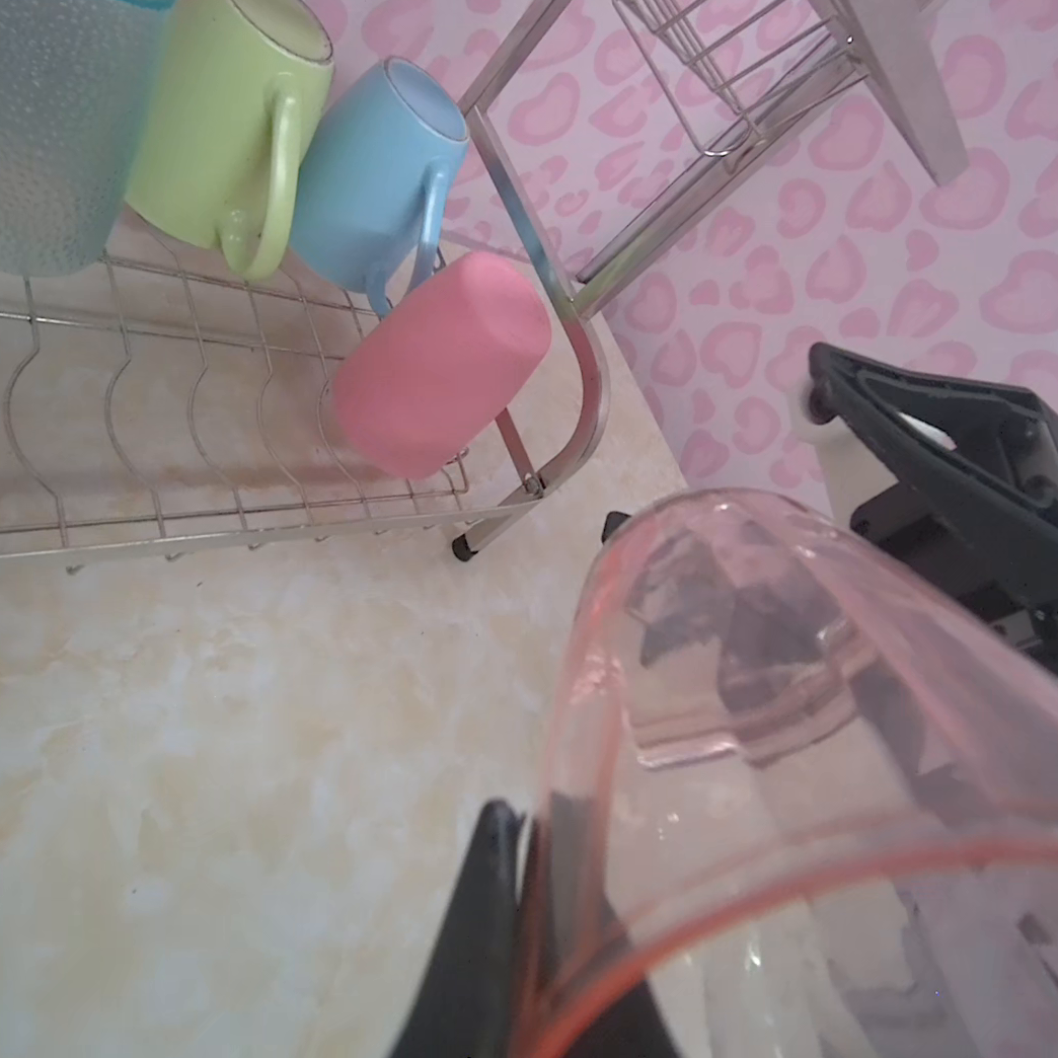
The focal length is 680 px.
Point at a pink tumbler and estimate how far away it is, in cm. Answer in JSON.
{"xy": [449, 354], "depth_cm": 31.8}
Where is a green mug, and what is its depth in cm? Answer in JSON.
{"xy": [246, 58], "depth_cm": 28.9}
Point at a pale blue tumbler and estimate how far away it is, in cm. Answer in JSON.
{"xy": [30, 45], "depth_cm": 21.7}
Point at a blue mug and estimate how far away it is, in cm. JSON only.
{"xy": [388, 142], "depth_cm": 35.4}
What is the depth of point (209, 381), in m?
0.377
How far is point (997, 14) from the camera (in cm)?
62.8
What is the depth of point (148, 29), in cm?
23.3
